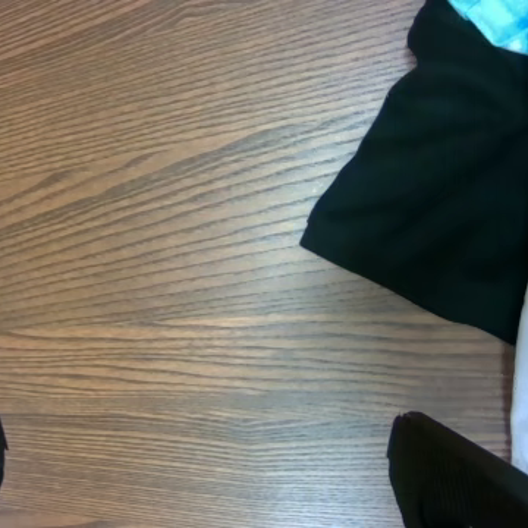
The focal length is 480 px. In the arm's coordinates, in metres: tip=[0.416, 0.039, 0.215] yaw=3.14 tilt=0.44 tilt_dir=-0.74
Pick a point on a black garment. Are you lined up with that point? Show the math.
Black garment: pixel (423, 214)
Spot straight below the gripper: (313, 272)
Offset right in the image ≈ 0.060 m
Offset up in the image ≈ 0.038 m
Image right, in the arm's axes = (cos(yaw), sin(yaw)) = (cos(3.14), sin(3.14)) = (-1.000, 0.002)
Image up, in the arm's axes = (-sin(yaw), cos(yaw)) = (-0.002, -1.000)
Move = offset right × image right + offset up × image up = 0.060 × (-1.000, 0.002) + 0.038 × (-0.002, -1.000) = (-0.060, -0.038) m
New position = tip + move = (0.416, 0.039) + (-0.060, -0.038) = (0.356, 0.001) m
Length of the move = √((-0.060)² + (-0.038)²) = 0.071 m
Lined up (within 0.02 m)? 0.071 ≥ 0.02, so no
